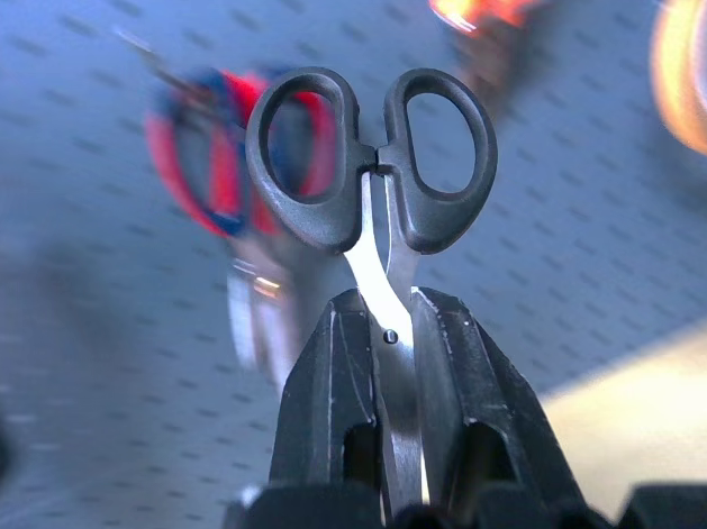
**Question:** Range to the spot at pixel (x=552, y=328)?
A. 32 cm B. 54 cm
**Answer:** A. 32 cm

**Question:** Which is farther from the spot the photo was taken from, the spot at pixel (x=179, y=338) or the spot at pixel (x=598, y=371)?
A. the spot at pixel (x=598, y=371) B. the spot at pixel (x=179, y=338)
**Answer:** A. the spot at pixel (x=598, y=371)

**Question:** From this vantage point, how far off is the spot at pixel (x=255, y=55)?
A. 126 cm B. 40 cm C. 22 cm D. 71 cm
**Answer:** C. 22 cm

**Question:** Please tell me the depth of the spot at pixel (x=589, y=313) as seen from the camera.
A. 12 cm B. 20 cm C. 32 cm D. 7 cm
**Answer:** C. 32 cm

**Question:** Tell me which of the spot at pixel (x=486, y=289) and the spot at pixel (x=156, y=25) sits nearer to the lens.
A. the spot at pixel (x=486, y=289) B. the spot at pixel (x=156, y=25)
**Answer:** B. the spot at pixel (x=156, y=25)

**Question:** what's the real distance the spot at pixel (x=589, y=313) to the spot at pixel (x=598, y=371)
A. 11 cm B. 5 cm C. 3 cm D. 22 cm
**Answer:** B. 5 cm

